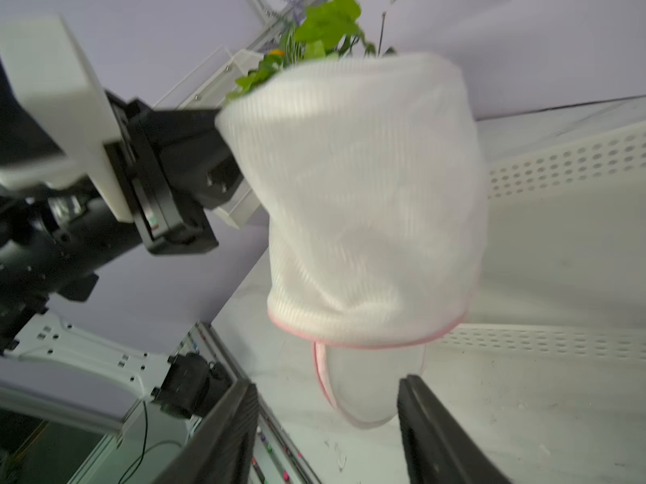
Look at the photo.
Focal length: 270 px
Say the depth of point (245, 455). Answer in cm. Close to 8.7 cm.
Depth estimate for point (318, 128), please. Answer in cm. It's 10.9 cm away.
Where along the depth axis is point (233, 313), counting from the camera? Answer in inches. 28.8 in from the camera.
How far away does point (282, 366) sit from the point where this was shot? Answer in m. Somewhere near 0.531 m.
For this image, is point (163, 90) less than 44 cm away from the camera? No
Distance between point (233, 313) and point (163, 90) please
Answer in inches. The distance is about 21.5 in.
